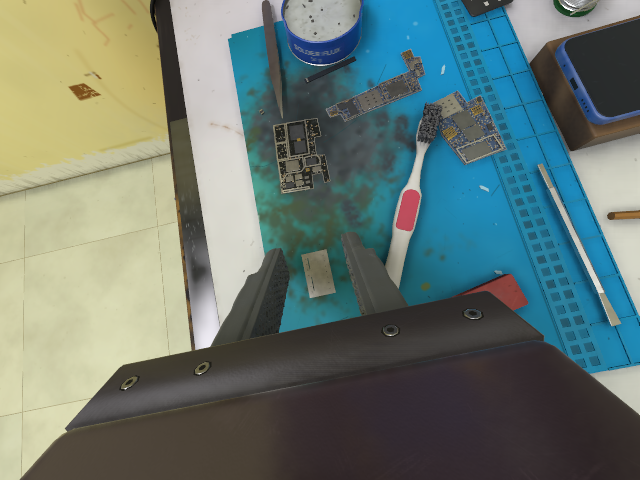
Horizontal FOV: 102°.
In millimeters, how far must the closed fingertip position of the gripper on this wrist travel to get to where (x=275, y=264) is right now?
38

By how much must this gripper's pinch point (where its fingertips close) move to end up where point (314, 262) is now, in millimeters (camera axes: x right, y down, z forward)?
(-1, 6, 18)

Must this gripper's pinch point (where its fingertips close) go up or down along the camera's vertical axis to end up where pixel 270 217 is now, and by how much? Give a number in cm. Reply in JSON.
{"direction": "up", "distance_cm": 3.0}

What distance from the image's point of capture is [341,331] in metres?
0.069

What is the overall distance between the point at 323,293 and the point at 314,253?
32 millimetres

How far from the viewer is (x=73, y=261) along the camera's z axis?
3.491ft

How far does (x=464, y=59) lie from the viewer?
0.729ft

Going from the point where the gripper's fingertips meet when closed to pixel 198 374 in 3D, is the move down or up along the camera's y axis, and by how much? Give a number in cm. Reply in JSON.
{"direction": "down", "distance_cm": 2.3}

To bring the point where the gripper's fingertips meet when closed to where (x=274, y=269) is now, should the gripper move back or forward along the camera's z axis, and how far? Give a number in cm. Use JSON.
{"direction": "back", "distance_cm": 3.5}

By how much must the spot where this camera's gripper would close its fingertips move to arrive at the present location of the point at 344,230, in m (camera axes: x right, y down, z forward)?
(0.023, -0.019, 0.021)

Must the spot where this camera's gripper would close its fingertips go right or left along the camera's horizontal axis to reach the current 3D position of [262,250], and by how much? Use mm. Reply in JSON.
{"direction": "left", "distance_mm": 44}

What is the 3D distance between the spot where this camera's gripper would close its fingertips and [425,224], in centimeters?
9.1

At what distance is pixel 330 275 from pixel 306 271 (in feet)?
0.063

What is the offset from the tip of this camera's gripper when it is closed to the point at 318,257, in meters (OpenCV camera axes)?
(0.003, 0.003, 0.018)

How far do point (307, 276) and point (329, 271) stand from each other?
18 millimetres

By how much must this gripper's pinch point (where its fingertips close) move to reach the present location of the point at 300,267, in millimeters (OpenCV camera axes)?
(-12, 11, 19)

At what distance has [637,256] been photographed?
0.186 m

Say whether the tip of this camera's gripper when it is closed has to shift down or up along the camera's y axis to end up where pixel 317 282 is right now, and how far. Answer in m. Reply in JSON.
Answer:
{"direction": "down", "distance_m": 0.022}

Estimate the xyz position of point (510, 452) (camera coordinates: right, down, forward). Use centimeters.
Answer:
(2.7, 3.0, 3.7)

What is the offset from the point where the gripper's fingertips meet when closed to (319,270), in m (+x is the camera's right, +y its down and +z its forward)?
(0.003, 0.013, 0.016)
